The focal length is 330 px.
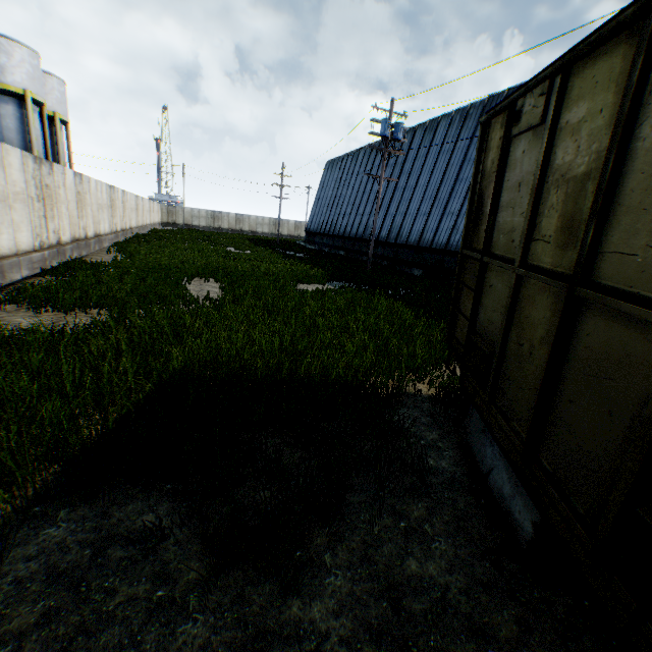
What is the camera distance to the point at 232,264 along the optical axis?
16891mm

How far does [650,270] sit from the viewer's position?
1769 millimetres

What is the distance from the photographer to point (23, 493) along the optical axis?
2.88 m

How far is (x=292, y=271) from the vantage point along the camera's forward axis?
1669 centimetres

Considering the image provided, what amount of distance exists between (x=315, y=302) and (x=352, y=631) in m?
8.39

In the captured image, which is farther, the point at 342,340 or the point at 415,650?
the point at 342,340

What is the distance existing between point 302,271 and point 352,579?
16264mm

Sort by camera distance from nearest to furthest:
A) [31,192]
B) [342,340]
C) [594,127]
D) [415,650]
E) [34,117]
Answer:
1. [415,650]
2. [594,127]
3. [342,340]
4. [31,192]
5. [34,117]

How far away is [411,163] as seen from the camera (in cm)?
2655

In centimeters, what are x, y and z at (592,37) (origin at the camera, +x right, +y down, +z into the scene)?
(181, -196, 221)

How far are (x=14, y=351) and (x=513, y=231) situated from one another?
20.7 feet

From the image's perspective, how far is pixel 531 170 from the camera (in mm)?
3031

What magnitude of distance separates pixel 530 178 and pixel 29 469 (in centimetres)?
536

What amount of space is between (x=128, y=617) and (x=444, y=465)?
323cm

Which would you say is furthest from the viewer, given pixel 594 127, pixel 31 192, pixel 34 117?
pixel 34 117

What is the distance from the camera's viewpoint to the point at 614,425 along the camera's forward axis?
6.37 ft

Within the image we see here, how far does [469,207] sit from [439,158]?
22524mm

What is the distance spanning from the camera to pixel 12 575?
2250 mm

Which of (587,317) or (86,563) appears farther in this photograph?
(86,563)

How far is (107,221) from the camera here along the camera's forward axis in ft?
64.3

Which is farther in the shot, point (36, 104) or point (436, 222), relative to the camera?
point (36, 104)

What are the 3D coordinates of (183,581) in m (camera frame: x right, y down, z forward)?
(-1.02, 1.83, 2.33)

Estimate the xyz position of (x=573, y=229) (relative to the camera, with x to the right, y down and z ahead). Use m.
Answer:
(1.82, -0.71, 2.41)
